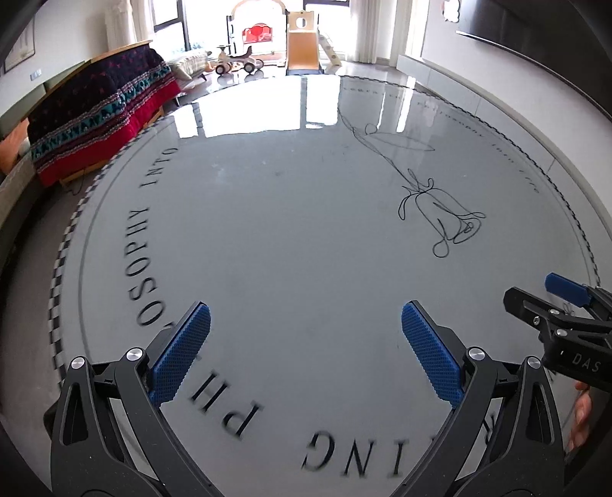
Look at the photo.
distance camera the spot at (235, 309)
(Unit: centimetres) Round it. 13 cm
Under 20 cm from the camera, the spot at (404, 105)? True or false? false
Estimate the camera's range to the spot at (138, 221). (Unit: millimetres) 175 mm
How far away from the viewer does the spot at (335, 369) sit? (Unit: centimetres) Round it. 11 cm
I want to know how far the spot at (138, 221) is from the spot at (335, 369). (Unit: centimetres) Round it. 20 cm
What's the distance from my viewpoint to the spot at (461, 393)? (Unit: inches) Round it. 2 in
